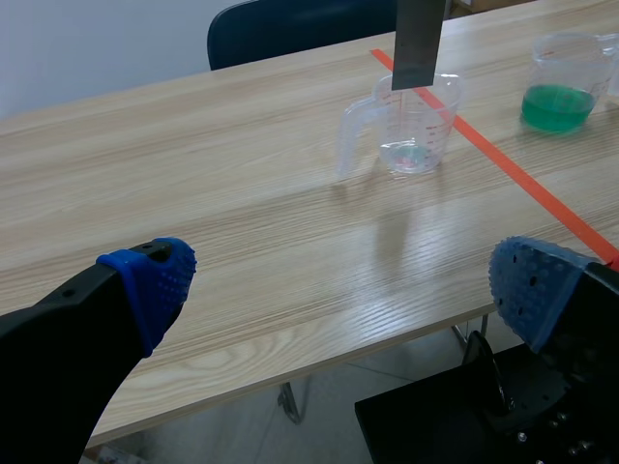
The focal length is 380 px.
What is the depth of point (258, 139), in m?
0.511
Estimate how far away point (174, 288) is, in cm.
10.1
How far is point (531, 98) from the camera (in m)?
0.460
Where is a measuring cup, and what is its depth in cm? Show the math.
Position in the image: (413, 118)
Opposite edges: (340, 127), (452, 124)
Size in pixels = sqrt((452 - 340)^2 + (127 - 124)^2) = 112 px
Actual size: about 11.4 cm
Depth = focal length * actual size / size in pixels = 380 * 11.4 / 112 = 38.7 cm
